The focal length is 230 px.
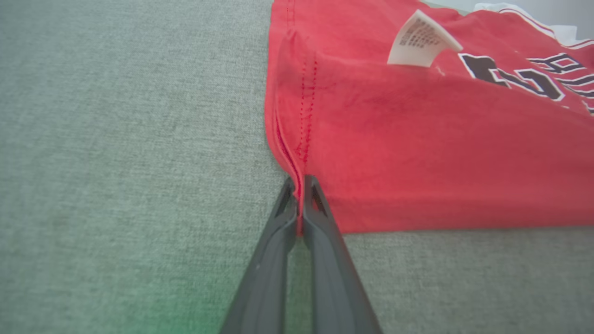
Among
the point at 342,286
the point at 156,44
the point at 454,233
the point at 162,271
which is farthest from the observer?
the point at 156,44

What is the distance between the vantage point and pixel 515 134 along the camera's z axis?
0.434 feet

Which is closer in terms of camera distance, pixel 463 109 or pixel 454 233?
pixel 454 233

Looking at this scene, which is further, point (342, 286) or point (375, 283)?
point (375, 283)

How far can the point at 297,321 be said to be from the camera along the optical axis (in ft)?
0.268

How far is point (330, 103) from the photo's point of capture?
0.402 ft

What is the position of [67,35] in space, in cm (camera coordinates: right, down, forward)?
(-14.5, -8.9, 13.0)

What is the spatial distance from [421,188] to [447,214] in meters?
0.017

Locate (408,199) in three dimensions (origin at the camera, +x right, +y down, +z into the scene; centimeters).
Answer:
(5.3, 1.1, 10.8)

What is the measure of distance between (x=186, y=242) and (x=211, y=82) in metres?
0.086

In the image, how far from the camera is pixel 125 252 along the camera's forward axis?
83 millimetres

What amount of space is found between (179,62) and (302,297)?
0.139 meters

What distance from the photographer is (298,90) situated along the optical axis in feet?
0.404

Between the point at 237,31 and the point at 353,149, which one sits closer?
the point at 353,149

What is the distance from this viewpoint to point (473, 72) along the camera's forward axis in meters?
0.166

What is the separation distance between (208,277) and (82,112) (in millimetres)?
101

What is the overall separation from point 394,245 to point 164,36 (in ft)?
0.589

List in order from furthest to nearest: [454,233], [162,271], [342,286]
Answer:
[454,233]
[162,271]
[342,286]

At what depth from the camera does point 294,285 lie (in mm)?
86

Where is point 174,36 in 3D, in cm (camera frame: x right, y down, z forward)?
(-7.9, -9.0, 14.0)

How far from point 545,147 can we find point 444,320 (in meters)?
0.131

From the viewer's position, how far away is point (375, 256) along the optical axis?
95mm

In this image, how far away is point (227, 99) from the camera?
0.120m
